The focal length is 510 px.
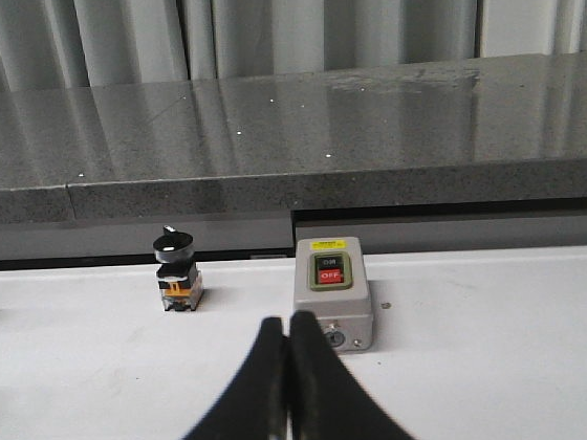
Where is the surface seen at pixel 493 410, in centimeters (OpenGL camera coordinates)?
(12.8, -12.2, -33.9)

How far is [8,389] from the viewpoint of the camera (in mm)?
389

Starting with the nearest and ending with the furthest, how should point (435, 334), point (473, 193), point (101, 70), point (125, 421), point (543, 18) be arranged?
point (125, 421), point (435, 334), point (473, 193), point (543, 18), point (101, 70)

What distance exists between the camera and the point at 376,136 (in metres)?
0.58

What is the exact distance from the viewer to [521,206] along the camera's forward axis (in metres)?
0.51

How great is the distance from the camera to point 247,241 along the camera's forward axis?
544mm

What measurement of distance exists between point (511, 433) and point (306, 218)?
0.915 ft

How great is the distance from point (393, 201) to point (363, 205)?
2.9 cm

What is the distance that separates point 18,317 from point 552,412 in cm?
44.1

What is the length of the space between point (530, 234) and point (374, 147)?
0.18m

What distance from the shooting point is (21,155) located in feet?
2.03

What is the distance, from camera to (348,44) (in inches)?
42.50

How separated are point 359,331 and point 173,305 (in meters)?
0.17

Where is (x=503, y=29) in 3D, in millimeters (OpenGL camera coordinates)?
(397, 359, -986)

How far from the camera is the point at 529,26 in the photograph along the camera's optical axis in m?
0.98

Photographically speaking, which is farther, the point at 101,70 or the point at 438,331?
the point at 101,70

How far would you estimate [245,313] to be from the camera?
0.46 metres

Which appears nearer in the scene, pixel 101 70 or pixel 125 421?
pixel 125 421

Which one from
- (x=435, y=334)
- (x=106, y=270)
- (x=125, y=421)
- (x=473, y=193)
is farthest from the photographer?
(x=106, y=270)

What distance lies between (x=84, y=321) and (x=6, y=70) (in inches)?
33.62

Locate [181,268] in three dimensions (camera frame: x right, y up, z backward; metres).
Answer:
(-0.097, -0.042, -0.448)

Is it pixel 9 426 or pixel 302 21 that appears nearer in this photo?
pixel 9 426

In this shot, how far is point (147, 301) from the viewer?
484 millimetres
